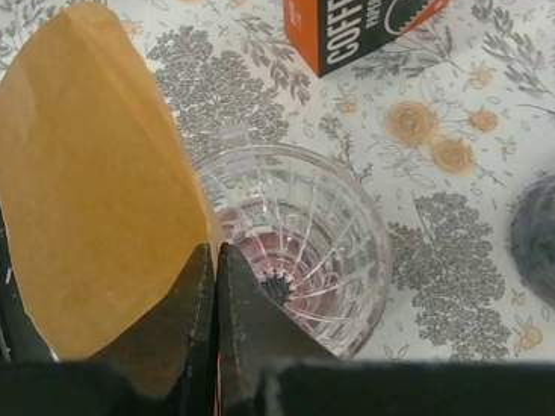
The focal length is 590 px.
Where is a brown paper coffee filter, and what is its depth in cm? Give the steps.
Position in the image: (100, 192)
Endpoints: (3, 213), (178, 138)
Span in pixels = √((178 - 3)² + (213 - 138)²) = 190 px
True span ≈ 4.8 cm
Depth = focal length · true span / span in pixels = 590 · 4.8 / 190 = 14.9 cm
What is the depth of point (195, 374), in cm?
7.2
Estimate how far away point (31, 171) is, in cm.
15.1
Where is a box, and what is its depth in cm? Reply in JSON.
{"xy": [339, 18], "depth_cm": 42.5}
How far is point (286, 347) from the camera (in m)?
0.084
